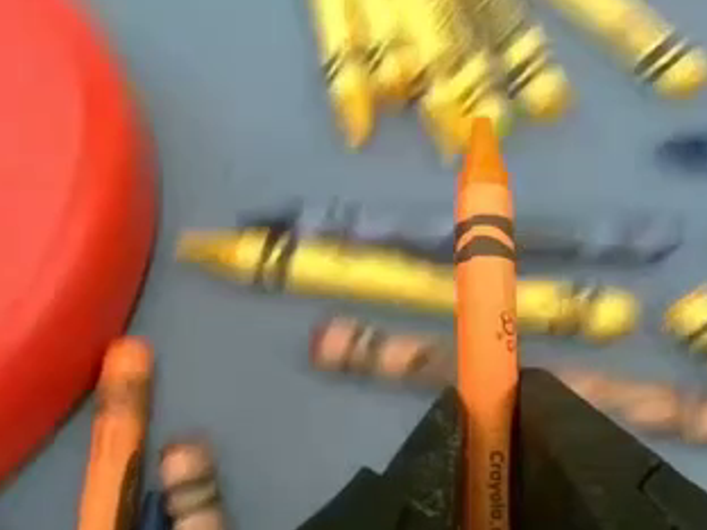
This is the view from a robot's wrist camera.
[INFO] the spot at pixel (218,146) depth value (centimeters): 16.8
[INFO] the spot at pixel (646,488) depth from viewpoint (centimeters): 6.8
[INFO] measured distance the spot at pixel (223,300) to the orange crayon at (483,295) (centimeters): 6.6
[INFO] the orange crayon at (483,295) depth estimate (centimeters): 10.1
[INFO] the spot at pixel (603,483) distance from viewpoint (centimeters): 6.9
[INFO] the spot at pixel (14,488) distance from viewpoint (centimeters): 13.1
